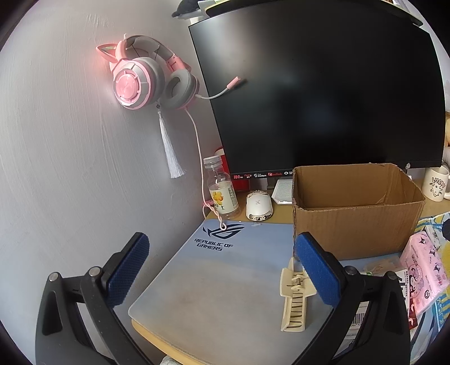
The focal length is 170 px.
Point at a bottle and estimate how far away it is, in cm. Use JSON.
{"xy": [222, 191], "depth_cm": 38.6}
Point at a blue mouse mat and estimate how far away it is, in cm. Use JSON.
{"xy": [214, 281], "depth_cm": 25.1}
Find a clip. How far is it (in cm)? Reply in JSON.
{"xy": [294, 298], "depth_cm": 15.2}
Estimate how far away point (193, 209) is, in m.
0.45
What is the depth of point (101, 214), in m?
0.23
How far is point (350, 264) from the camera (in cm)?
19.4
